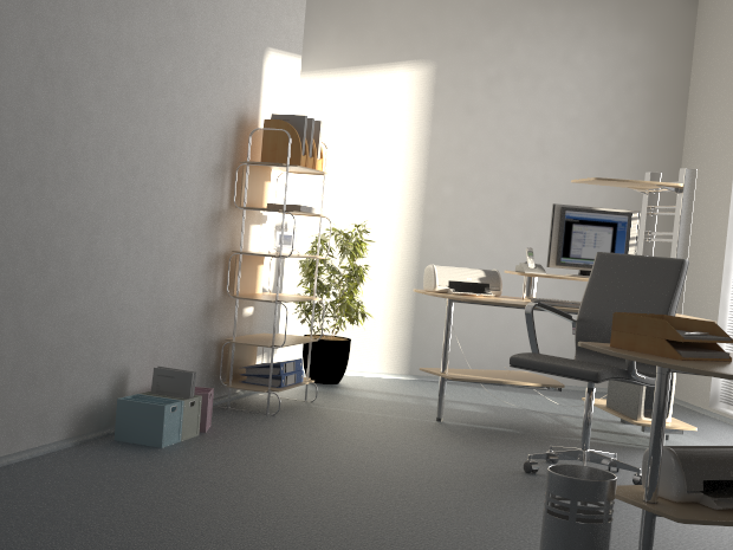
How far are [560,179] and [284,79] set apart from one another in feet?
8.00

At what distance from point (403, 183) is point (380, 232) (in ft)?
1.29

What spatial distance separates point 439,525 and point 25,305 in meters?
1.86

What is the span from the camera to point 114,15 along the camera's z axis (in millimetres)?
4615

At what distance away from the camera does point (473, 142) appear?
7752mm

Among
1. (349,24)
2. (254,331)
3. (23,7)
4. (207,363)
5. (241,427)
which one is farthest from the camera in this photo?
(349,24)

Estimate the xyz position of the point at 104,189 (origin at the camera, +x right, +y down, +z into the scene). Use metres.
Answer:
(-1.17, -0.38, 4.67)

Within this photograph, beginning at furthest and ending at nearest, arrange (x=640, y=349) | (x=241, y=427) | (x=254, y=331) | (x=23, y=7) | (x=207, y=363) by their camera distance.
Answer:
(x=254, y=331), (x=207, y=363), (x=241, y=427), (x=23, y=7), (x=640, y=349)

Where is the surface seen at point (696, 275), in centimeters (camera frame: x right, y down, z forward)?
(237, 0, 762)

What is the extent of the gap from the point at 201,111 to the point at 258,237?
108 centimetres

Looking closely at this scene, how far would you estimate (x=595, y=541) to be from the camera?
10.2ft

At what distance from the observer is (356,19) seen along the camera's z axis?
757cm

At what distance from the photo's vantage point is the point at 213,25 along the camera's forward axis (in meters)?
5.52

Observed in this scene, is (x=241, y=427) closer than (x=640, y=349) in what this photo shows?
No

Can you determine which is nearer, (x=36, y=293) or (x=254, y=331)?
(x=36, y=293)

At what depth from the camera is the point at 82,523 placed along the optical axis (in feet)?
11.3

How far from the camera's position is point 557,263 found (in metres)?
6.22

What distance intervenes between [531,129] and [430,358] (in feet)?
6.08

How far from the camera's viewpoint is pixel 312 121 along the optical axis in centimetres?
605

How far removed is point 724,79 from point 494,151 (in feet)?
5.45

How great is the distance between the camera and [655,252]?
8.02 m

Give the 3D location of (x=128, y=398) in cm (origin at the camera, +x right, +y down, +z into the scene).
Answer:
(-110, 57, 478)

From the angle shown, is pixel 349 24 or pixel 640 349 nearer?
pixel 640 349
